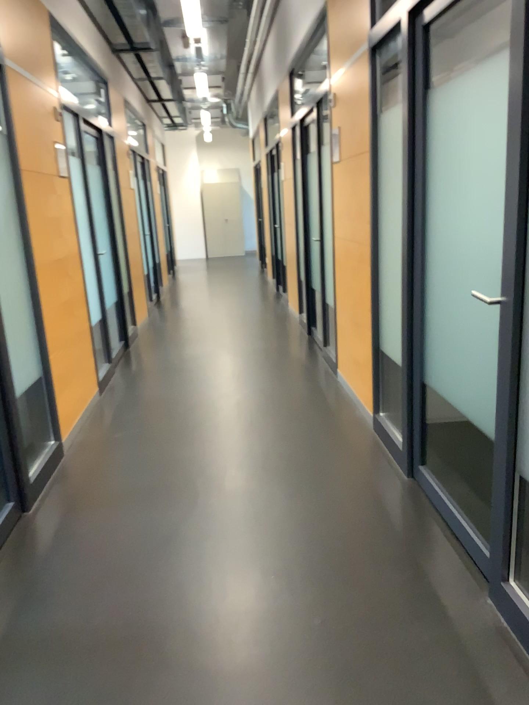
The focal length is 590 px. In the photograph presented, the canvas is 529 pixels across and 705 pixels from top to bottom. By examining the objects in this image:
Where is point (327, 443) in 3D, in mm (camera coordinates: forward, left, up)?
(3355, -352, -526)

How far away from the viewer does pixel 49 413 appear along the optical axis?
313 cm

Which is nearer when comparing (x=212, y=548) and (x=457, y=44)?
(x=212, y=548)

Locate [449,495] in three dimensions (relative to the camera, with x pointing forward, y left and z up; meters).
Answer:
(2.57, -0.80, -0.63)

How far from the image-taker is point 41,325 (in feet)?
10.3

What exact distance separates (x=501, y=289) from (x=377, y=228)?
1.42m

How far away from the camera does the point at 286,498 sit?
9.04ft

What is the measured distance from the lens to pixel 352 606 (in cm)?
201

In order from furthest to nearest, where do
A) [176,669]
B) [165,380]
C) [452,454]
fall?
[165,380], [452,454], [176,669]

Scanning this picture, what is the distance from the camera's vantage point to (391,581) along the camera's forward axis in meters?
2.12

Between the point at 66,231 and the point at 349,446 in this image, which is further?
the point at 66,231

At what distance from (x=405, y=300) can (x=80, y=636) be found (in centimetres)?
192

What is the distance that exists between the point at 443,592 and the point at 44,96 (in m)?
3.41

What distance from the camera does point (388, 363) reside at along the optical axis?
10.7 ft

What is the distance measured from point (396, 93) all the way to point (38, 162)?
6.88 ft

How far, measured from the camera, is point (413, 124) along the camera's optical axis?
2.43 metres

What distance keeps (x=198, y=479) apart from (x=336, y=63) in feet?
8.10

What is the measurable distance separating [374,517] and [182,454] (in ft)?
4.01

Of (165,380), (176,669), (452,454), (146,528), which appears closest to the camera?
(176,669)

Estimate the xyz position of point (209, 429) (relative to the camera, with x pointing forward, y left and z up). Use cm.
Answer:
(366, 35, -49)

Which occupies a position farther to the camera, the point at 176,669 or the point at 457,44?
the point at 457,44

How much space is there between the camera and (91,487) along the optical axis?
297cm

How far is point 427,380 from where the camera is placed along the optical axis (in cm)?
268
